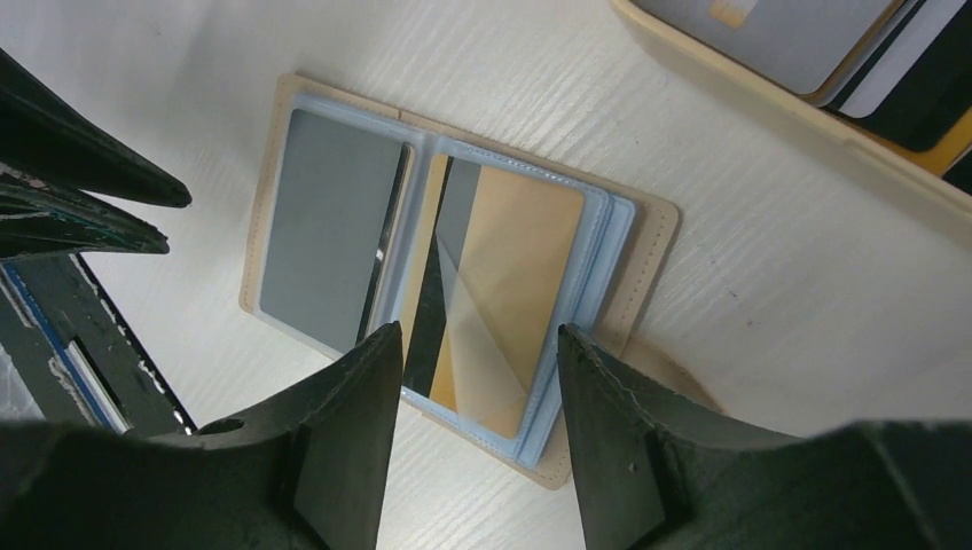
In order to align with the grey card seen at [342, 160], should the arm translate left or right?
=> Left.
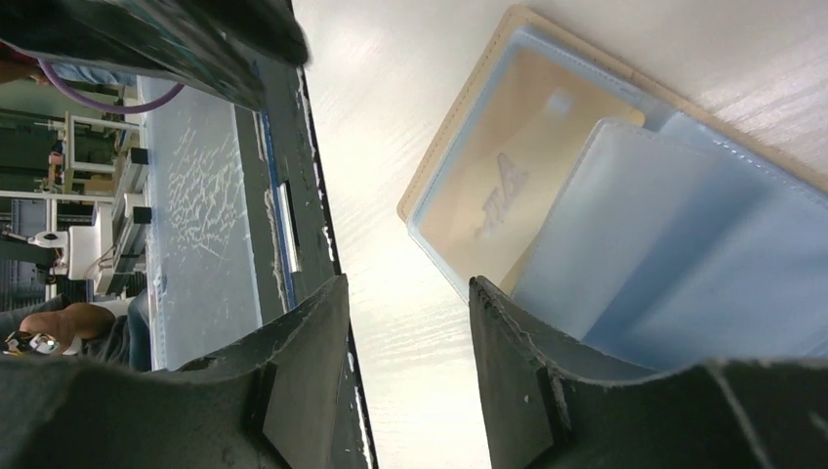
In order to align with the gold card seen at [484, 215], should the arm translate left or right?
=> Right.
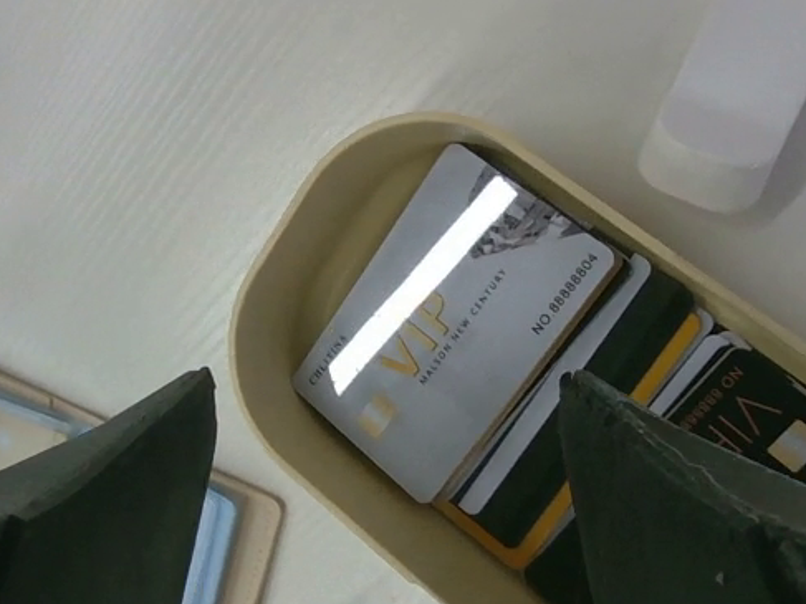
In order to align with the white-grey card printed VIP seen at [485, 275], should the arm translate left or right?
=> Right.
